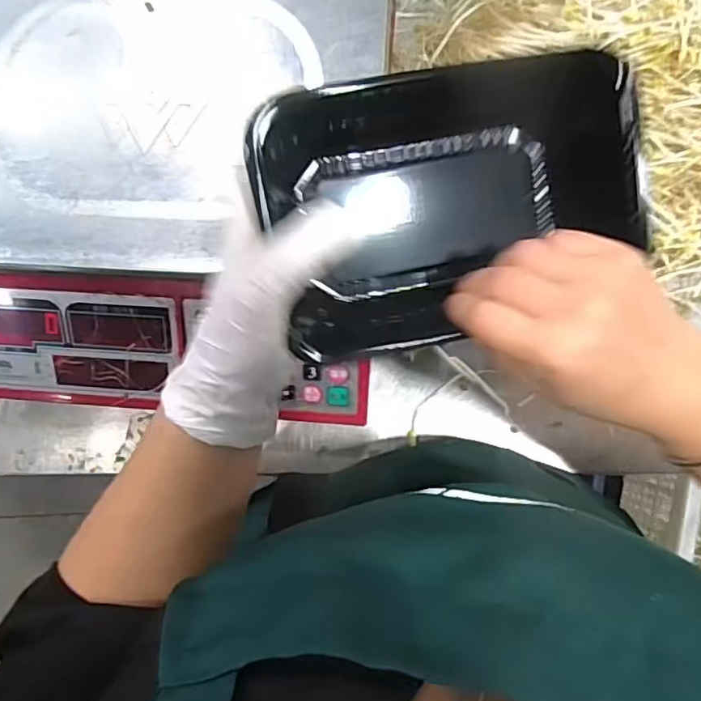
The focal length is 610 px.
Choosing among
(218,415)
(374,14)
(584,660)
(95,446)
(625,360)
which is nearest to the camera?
(584,660)

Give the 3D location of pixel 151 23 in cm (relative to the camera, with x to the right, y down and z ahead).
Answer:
(-12.6, -20.7, 38.2)

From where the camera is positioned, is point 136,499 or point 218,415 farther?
point 136,499

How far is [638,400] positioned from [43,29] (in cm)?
41.9

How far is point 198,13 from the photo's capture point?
0.38 metres

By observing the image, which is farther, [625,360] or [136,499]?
[136,499]

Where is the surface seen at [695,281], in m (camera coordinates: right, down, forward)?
(0.259, -0.052, 0.452)

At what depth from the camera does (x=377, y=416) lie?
45.9 centimetres

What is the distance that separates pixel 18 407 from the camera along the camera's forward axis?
0.48m

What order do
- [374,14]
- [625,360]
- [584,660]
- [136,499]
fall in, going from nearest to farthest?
[584,660]
[625,360]
[136,499]
[374,14]

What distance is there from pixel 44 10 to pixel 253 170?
25.4 cm

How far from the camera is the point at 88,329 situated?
1.364 ft

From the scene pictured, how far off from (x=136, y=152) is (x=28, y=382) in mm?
186

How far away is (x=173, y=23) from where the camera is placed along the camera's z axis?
382mm

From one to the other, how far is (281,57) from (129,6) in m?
0.10

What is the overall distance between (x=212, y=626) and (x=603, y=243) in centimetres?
22.1

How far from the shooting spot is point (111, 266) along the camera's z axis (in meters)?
0.38

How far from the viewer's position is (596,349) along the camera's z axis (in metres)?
0.24

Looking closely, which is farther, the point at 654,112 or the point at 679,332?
the point at 654,112

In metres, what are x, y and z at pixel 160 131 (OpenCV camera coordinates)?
(-0.118, -0.136, 0.376)

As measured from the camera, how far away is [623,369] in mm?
247

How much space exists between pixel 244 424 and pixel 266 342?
0.158ft

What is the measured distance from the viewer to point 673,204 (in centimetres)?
44.1
